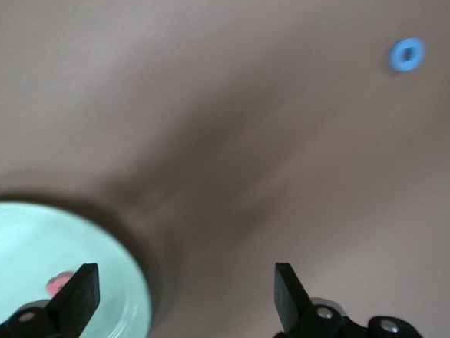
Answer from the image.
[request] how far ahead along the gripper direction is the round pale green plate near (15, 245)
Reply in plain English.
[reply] Looks like 2.5 inches.
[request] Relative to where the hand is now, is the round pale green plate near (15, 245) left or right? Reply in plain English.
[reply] Left, that's it.
